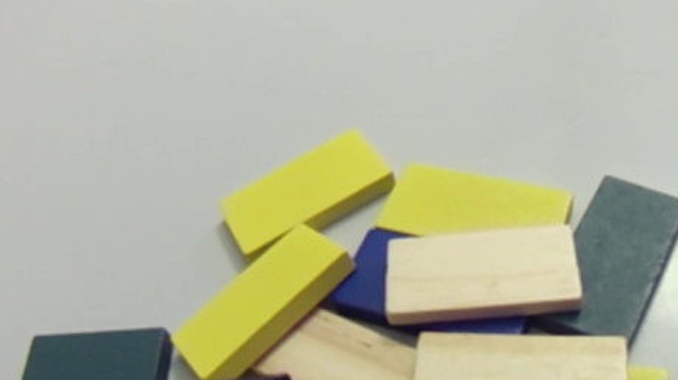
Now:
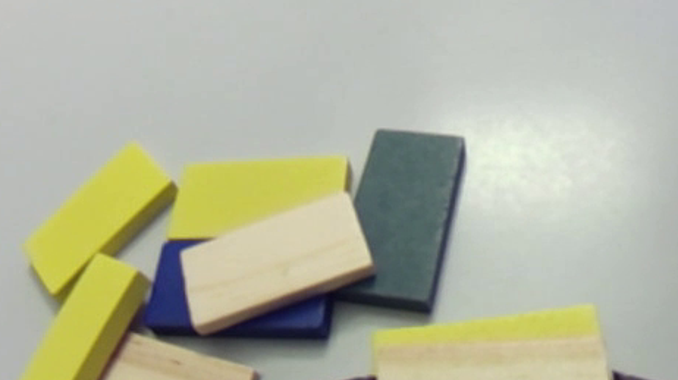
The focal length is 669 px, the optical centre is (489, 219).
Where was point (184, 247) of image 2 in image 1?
[392, 237]
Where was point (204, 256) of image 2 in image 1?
[412, 250]
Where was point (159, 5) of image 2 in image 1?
[401, 14]
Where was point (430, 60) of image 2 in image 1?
[662, 127]
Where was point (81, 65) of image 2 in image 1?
[313, 49]
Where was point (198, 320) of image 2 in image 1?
[392, 309]
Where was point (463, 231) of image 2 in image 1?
[669, 291]
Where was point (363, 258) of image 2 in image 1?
[573, 291]
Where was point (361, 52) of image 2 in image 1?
[597, 103]
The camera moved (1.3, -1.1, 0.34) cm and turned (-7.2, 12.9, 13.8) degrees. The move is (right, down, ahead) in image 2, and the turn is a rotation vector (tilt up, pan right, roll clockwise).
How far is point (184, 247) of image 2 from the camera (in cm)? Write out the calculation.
In image 1: (392, 237)
Lens distortion: too large to triangulate
Estimated depth ≈ 13.8 cm
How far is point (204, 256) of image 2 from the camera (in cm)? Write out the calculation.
In image 1: (412, 250)
Lens distortion: too large to triangulate
Estimated depth ≈ 13.1 cm
